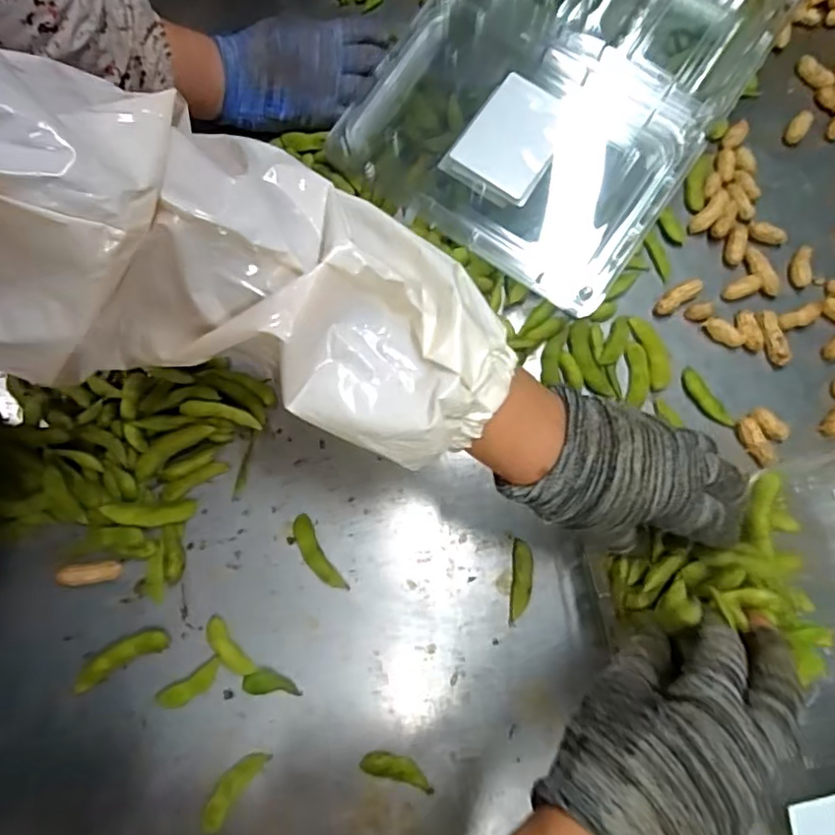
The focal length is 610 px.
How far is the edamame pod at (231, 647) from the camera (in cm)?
37.7
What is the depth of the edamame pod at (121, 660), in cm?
37.1
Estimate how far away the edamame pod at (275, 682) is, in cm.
37.2
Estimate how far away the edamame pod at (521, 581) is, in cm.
39.5
